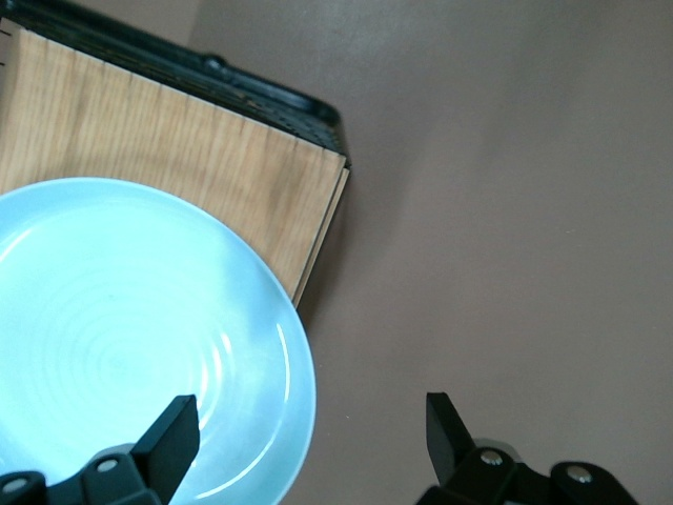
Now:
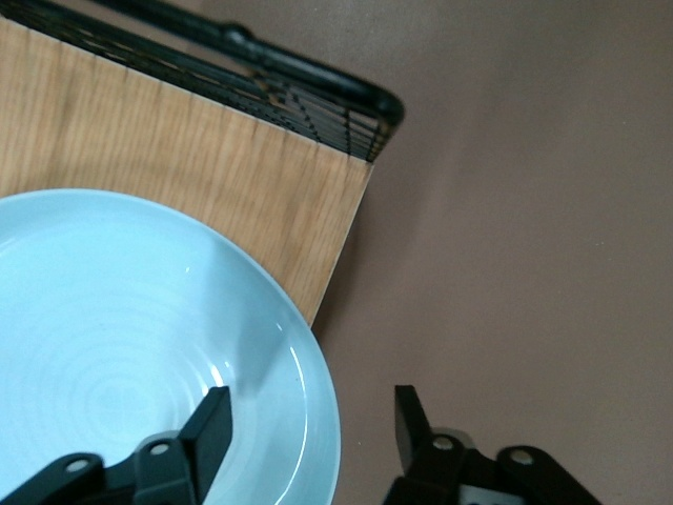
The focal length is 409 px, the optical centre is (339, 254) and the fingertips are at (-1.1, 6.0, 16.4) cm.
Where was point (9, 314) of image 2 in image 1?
[32, 286]
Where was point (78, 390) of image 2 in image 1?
[91, 353]
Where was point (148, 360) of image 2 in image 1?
[151, 327]
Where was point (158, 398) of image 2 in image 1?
[162, 360]
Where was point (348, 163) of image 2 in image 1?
[323, 155]
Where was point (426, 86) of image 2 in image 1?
[409, 84]
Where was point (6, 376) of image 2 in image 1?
[30, 340]
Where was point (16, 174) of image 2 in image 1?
[36, 165]
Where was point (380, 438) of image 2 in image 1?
[367, 412]
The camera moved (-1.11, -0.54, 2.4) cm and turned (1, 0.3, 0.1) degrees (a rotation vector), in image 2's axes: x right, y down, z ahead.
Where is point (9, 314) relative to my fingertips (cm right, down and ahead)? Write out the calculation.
Match in image 1: (32, 286)
Lens distortion: small
Corrected for the turn = (32, 286) rotated by (-1, -0.3, -0.1) degrees = (28, 294)
Disparity in y = 294 - 314 = -20 px
Pixels from centre = 294 - 254 = 40 px
Depth = (focal length * move down - pixels from centre * move ahead) / disparity = (409 * (-0.54) - 40 * 2.4) / (-20) = (-220.86 - 96) / (-20) = -316.86 / (-20) = 15.8 cm
Right of the camera ≈ -12.9 cm
Down from the camera ≈ 2.3 cm
From the fingertips = (right, down, depth) - fingertips = (-12.9, 2.3, 15.8) - (-1.1, 6.0, 16.4) = (-11.8, -3.7, -0.6) cm
Would closing now pinch that exact spot? no
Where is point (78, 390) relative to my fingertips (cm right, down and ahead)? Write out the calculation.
Match in image 1: (91, 353)
Lens distortion: small
Corrected for the turn = (91, 353) rotated by (-1, -0.3, -0.1) degrees = (87, 361)
Disparity in y = 361 - 390 = -29 px
Pixels from centre = 361 - 254 = 107 px
Depth = (focal length * move down - pixels from centre * move ahead) / disparity = (409 * (-0.54) - 107 * 2.4) / (-29) = (-220.86 - 256.8) / (-29) = -477.66 / (-29) = 16.5 cm
Right of the camera ≈ -10.7 cm
Down from the camera ≈ 5.6 cm
From the fingertips = (right, down, depth) - fingertips = (-10.7, 5.6, 16.5) - (-1.1, 6.0, 16.4) = (-9.6, -0.4, 0.1) cm
Would closing now pinch that exact spot? no
